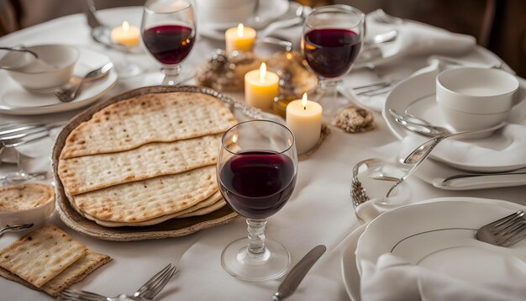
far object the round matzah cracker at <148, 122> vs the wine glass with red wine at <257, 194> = round matzah cracker
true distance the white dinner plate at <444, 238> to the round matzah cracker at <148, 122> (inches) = 16.3
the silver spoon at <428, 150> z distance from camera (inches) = 42.0
